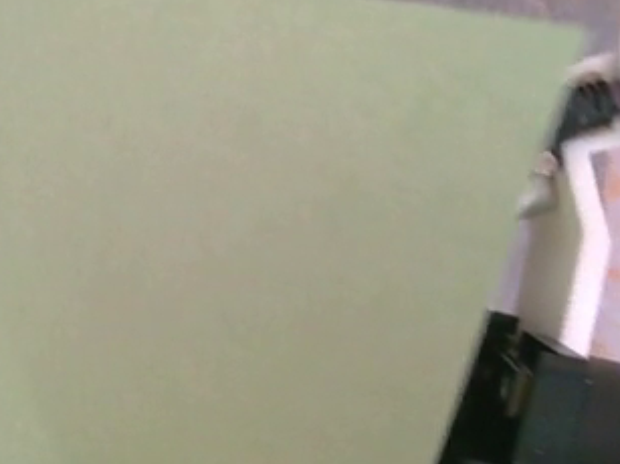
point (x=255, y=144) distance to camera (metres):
0.083
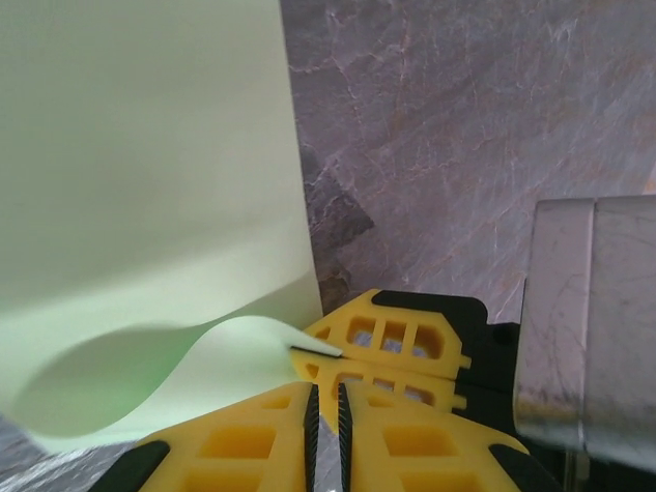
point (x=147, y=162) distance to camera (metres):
0.098
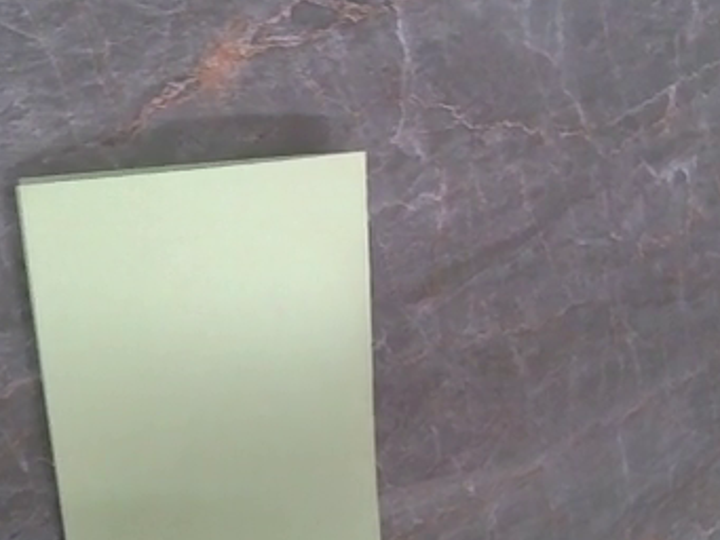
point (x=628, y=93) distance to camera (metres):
0.320
